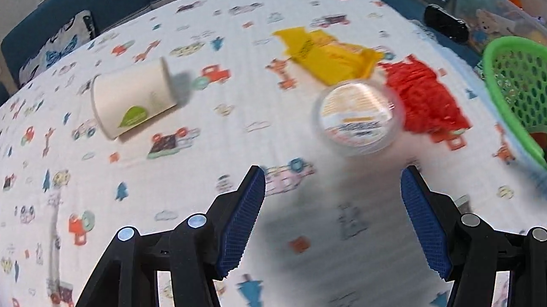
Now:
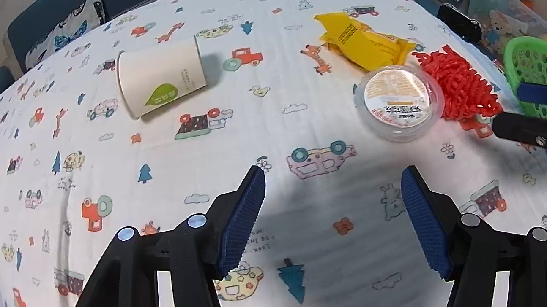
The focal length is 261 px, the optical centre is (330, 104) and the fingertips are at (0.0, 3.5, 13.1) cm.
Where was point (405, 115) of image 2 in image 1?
[362, 133]
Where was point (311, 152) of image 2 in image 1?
[271, 170]
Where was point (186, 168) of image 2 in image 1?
[157, 186]
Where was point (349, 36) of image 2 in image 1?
[308, 50]
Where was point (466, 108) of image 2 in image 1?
[429, 121]
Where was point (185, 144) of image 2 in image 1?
[156, 163]
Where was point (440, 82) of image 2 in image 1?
[402, 95]
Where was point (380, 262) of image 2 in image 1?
[337, 280]
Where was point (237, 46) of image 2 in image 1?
[207, 63]
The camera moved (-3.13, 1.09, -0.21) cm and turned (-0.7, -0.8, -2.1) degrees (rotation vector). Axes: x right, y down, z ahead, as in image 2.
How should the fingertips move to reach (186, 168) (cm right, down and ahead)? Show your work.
Same point in image 1: (157, 186)
Lens distortion: too large to triangulate
Depth ≈ 18.6 cm
Right of the camera ≈ -11.9 cm
Down from the camera ≈ 5.3 cm
Offset = (right, down, depth) − fingertips = (-11.9, 5.3, 18.6) − (0.0, 3.5, 13.1) = (-11.9, 1.8, 5.5) cm
Between the fingers? no
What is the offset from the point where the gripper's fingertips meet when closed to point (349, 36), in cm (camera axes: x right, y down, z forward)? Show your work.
Same point in image 1: (308, 50)
Lens distortion: small
Corrected for the turn = (308, 50) rotated by (0.7, 0.8, 2.1) degrees = (314, 46)
Parallax in x = 314 − 349 = -35 px
Pixels from centre = 314 − 330 = -16 px
Depth = (focal length × move right − pixels from centre × move ahead) / parallax = (261 × (-3.13) − (-16) × (-0.21)) / (-35) = (-816.93 − 3.36) / (-35) = -820.29 / (-35) = 23.4 cm
Right of the camera ≈ 1.7 cm
Down from the camera ≈ -6.3 cm
Offset = (right, down, depth) − fingertips = (1.7, -6.3, 23.4) − (0.0, 3.5, 13.1) = (1.7, -9.8, 10.3) cm
Between the fingers? no
